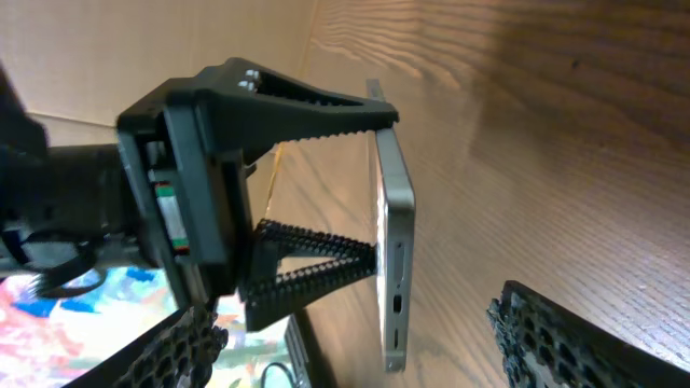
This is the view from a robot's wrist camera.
How far forward is the phone at 391,184, measured from the fingertips along where the gripper points in mm? Digits only.
27

Say the move that gets the fingers lined up with the phone at 391,184. I need it in mm.
15 to the right / 29 up

